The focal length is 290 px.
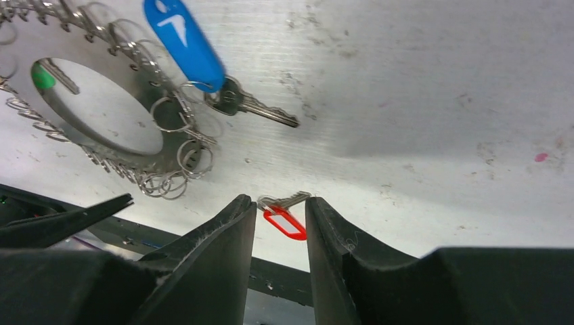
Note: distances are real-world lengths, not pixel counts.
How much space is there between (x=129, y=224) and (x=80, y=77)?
0.877 feet

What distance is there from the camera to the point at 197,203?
0.269m

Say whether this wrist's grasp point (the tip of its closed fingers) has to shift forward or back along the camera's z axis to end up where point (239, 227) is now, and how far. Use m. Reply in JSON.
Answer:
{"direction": "back", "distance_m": 0.042}

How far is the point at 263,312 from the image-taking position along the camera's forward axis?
0.548 meters

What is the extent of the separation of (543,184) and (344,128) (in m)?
0.093

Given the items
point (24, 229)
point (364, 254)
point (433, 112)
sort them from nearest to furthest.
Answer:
point (364, 254) < point (433, 112) < point (24, 229)

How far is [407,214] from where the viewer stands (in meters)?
0.182

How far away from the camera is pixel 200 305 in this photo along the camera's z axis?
0.060 metres

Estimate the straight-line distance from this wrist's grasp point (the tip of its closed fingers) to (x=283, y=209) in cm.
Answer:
7.7

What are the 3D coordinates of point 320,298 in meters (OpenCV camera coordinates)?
(0.012, 0.045, 0.097)

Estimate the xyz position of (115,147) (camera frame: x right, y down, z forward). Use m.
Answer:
(-0.135, -0.012, 0.233)

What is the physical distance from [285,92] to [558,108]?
105 millimetres

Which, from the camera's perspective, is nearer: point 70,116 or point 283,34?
point 283,34

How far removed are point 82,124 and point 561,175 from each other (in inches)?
11.50

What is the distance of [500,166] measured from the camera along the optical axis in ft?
0.434

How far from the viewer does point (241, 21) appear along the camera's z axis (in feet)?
0.387

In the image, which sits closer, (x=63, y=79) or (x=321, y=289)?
(x=321, y=289)

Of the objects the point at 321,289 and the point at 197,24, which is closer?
the point at 321,289

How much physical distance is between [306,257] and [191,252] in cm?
22.9

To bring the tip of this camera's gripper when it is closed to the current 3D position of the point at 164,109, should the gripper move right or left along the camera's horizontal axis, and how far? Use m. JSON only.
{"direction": "left", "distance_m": 0.067}

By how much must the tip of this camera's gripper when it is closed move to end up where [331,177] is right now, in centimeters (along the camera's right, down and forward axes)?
(3.1, -0.9, 2.8)

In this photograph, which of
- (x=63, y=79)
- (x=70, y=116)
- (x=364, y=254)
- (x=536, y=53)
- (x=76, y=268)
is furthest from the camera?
(x=70, y=116)

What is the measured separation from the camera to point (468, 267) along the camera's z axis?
33 mm

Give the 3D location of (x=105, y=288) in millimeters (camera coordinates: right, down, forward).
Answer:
(-21, 15, 34)

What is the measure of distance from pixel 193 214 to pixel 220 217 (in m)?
0.200

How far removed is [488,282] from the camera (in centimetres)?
3.1

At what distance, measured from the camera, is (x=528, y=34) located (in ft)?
0.298
